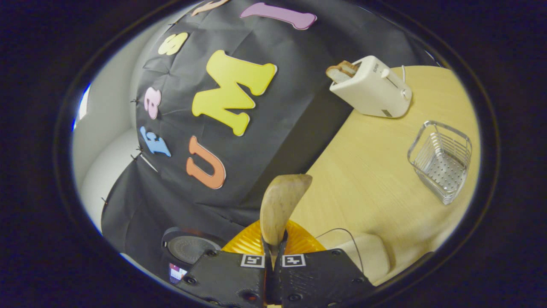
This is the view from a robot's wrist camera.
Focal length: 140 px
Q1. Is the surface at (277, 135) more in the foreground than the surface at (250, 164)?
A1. Yep.

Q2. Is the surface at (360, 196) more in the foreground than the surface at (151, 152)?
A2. Yep.

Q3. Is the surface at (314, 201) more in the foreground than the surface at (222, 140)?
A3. Yep.

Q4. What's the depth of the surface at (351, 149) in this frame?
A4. 40.3 centimetres.

